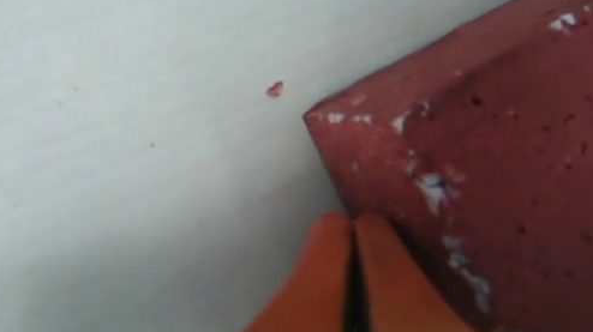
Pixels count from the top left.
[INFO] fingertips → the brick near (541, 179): 4.0 centimeters.
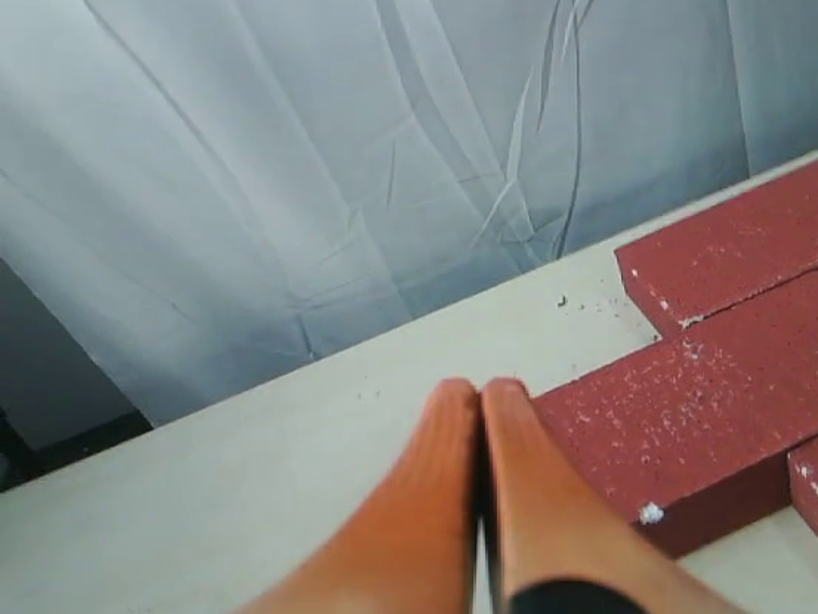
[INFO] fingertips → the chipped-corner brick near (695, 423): 37.3 centimeters.
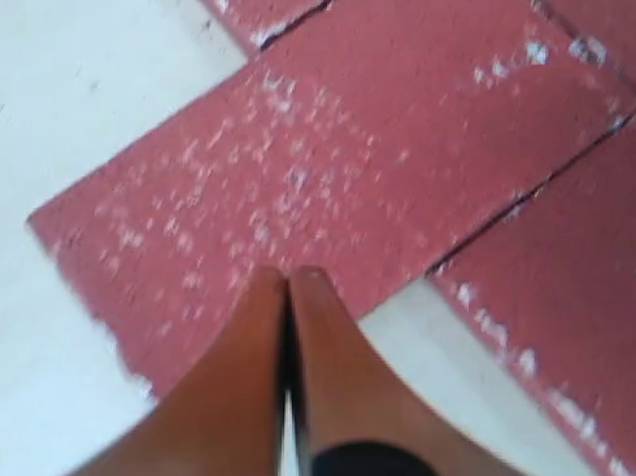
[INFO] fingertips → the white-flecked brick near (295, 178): 14.6 centimeters.
